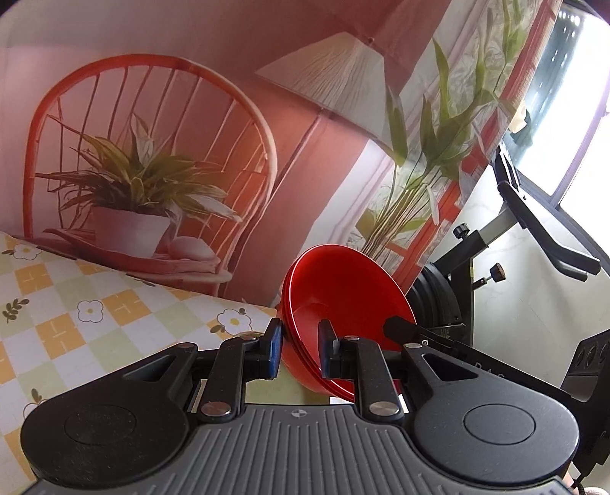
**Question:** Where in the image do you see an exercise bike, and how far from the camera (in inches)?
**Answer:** <496, 266>, 24 inches

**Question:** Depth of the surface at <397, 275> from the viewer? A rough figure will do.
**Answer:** 27 inches

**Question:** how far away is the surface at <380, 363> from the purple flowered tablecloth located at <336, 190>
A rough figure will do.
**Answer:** not in the image

